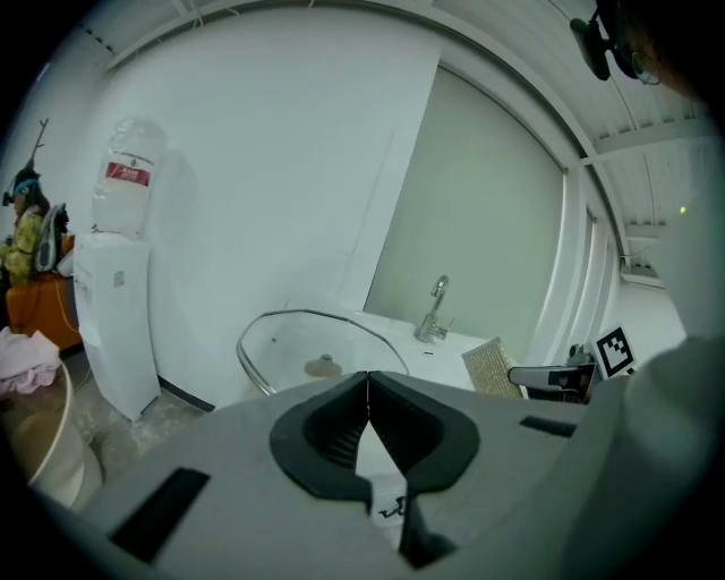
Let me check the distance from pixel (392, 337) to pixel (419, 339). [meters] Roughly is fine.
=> about 0.12 m
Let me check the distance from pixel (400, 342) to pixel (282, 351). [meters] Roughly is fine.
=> about 0.42 m
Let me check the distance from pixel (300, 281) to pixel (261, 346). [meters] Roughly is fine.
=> about 0.35 m
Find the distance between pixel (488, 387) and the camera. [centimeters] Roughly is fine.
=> about 23 cm
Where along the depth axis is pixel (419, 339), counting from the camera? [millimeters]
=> about 640 mm
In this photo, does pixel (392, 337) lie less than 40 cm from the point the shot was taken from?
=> nope
